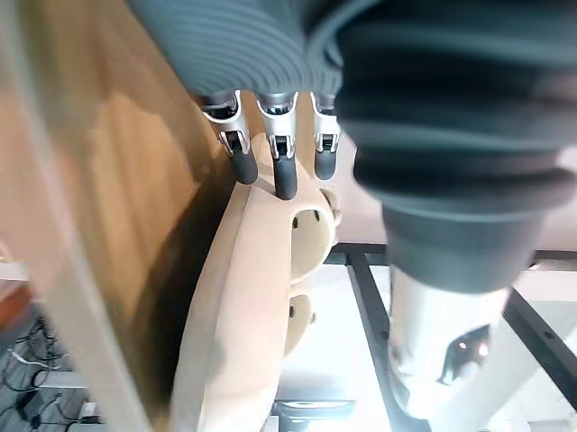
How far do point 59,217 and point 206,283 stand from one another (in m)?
0.05

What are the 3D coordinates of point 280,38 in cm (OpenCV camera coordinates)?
(-0.3, -3.9, 5.7)

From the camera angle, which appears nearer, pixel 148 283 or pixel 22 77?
pixel 22 77

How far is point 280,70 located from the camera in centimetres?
6.6

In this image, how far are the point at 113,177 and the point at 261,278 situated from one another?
0.06 meters

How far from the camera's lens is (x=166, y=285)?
123 mm

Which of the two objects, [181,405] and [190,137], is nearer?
[181,405]

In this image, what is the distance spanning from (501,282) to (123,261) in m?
0.12

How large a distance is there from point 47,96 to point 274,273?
0.291ft

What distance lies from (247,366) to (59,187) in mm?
78

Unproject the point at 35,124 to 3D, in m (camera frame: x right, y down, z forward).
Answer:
(-0.064, -0.024, 0.066)

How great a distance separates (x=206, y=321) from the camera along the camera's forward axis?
3.70 inches

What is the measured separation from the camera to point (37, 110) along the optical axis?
2.59 inches

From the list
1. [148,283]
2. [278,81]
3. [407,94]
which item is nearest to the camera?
[407,94]

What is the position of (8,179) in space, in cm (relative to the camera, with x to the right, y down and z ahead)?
(-7.5, -1.1, 7.0)

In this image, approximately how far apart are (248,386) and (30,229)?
0.267 feet

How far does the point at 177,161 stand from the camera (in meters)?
0.13

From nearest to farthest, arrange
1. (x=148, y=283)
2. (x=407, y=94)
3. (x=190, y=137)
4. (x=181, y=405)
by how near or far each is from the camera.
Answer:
(x=407, y=94)
(x=181, y=405)
(x=148, y=283)
(x=190, y=137)

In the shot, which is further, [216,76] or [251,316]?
[251,316]

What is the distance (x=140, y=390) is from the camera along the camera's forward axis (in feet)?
0.37

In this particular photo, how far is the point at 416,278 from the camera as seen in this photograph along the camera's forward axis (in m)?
0.07

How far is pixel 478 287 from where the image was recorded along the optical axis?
6.3 cm

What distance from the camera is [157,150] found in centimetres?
11.4
